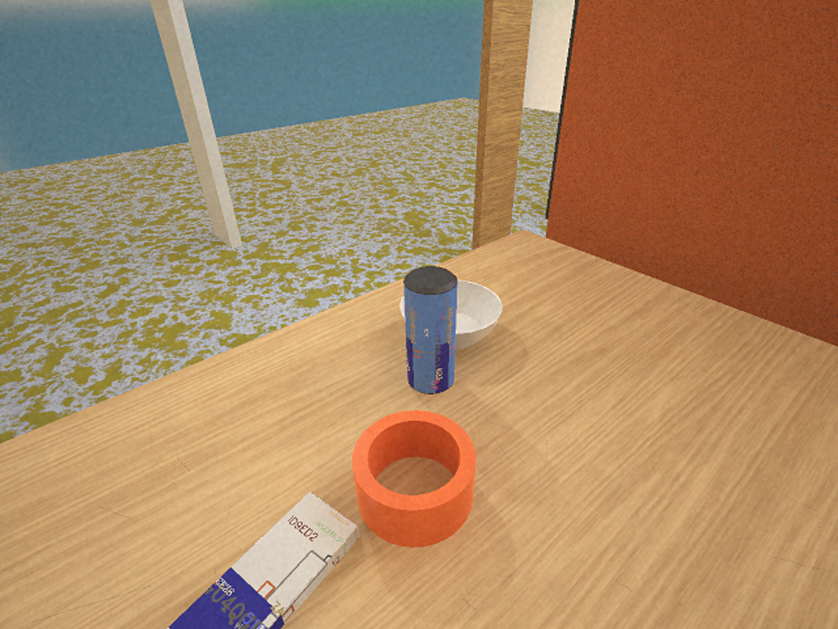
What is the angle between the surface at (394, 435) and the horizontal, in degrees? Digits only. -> 90
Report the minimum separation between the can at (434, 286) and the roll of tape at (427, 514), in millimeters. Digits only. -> 70
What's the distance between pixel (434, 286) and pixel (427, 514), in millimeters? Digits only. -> 199
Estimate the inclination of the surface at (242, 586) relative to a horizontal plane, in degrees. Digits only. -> 0
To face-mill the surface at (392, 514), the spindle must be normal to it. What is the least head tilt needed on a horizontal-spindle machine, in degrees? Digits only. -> 1
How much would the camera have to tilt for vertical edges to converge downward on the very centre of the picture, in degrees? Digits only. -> 57
